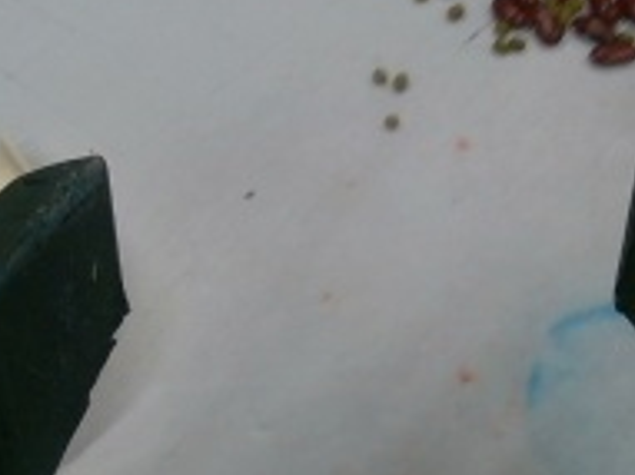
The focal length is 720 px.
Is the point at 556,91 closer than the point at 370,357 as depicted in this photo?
No

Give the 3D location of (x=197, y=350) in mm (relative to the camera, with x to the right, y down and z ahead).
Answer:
(-31, 29, 187)

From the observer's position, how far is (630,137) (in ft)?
0.646

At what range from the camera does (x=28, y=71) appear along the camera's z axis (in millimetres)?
274

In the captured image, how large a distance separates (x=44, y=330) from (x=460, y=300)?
115mm

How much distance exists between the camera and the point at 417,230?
0.194 metres

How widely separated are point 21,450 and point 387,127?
0.520ft

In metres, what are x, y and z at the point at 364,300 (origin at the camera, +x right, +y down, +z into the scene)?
(0.012, 0.016, 0.185)

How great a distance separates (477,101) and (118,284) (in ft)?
0.461

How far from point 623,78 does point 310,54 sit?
10.0 cm

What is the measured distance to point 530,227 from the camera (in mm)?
187

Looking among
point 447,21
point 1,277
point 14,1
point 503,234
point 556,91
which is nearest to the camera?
point 1,277

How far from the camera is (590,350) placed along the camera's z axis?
0.165 m

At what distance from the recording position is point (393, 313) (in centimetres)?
18.1

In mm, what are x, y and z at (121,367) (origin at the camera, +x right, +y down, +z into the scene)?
(-51, 34, 188)

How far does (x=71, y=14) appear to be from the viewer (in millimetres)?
291

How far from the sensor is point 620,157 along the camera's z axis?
194 millimetres

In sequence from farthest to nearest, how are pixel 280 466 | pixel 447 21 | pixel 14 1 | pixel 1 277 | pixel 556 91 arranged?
1. pixel 14 1
2. pixel 447 21
3. pixel 556 91
4. pixel 280 466
5. pixel 1 277

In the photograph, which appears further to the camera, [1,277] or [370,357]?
[370,357]

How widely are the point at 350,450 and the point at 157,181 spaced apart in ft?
0.353

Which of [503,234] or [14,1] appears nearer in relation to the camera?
[503,234]

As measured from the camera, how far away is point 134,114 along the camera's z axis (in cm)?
24.6
